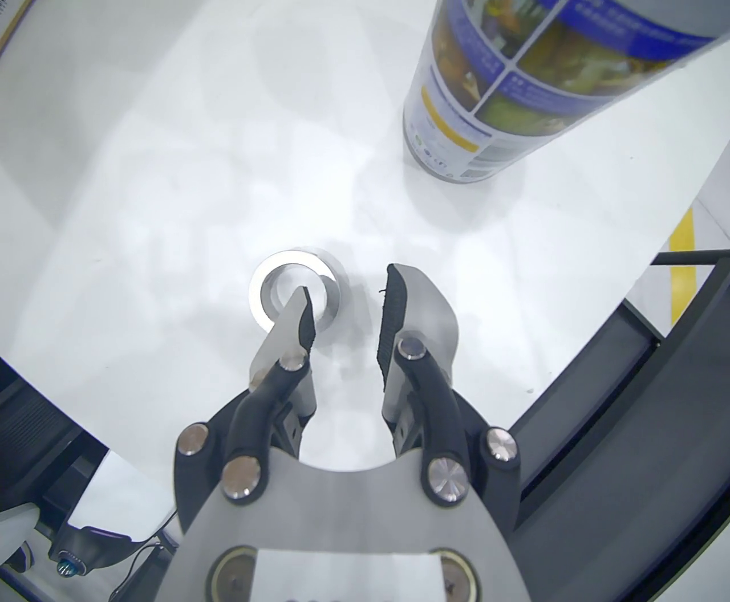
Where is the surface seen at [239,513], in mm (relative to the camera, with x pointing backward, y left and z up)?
(-54, 24, -45)

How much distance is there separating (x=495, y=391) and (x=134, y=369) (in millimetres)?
226

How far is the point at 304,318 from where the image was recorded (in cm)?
10.8

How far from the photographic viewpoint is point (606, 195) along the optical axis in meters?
0.143

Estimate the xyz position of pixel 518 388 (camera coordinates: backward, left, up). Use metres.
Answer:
(-0.160, -0.098, -0.059)

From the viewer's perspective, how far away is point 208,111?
0.478 ft

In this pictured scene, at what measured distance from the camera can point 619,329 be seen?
0.674m

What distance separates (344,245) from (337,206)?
0.071ft

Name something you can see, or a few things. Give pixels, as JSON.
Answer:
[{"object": "ring", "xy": [296, 257]}]

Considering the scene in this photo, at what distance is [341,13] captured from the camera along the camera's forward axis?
0.136 metres

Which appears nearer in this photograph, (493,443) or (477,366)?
(493,443)

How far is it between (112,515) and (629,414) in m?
0.861

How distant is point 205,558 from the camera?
0.047 metres

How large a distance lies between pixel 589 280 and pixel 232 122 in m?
0.219

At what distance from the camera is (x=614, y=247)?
0.480ft

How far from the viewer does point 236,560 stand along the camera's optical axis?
0.156 ft

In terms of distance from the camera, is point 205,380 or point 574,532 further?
point 574,532

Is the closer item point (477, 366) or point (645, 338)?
point (477, 366)
